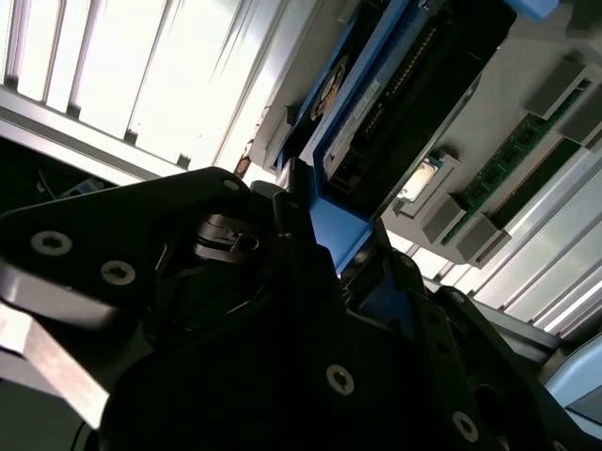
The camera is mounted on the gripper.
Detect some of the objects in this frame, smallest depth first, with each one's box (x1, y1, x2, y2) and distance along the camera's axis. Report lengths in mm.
green RAM module: [442, 79, 591, 244]; 243 mm
green RAM module: [489, 138, 581, 228]; 259 mm

